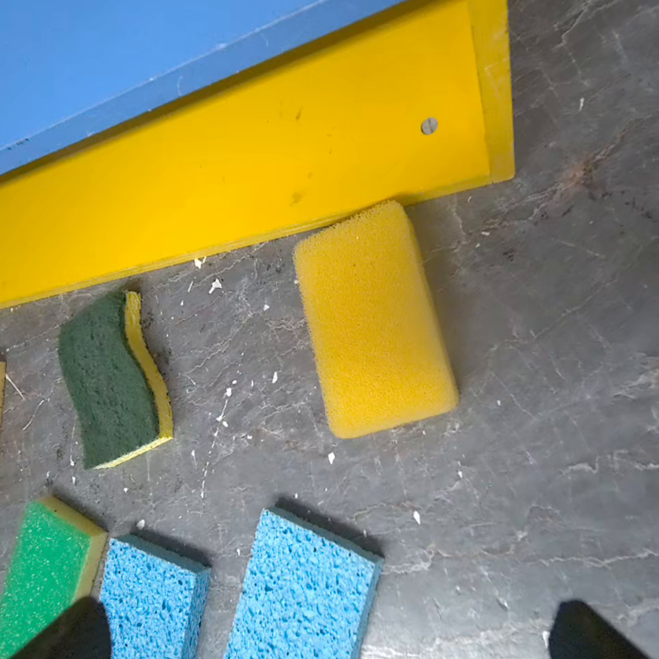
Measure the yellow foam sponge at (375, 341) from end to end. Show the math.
Physical size ≈ 11.4 cm
Edges: (342, 220), (398, 425)
Apparent size = √((398 − 342)² + (425 − 220)²) = 213 px
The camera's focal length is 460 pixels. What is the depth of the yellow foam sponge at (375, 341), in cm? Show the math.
Depth = focal length × physical size / apparent size = 460 × 11.4 / 213 = 24.6 cm
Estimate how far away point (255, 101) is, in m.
0.320
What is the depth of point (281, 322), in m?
0.305
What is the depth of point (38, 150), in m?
0.204
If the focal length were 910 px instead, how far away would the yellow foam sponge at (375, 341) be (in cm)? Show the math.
Depth = focal length × physical size / apparent size = 910 × 11.4 / 213 = 48.7 cm
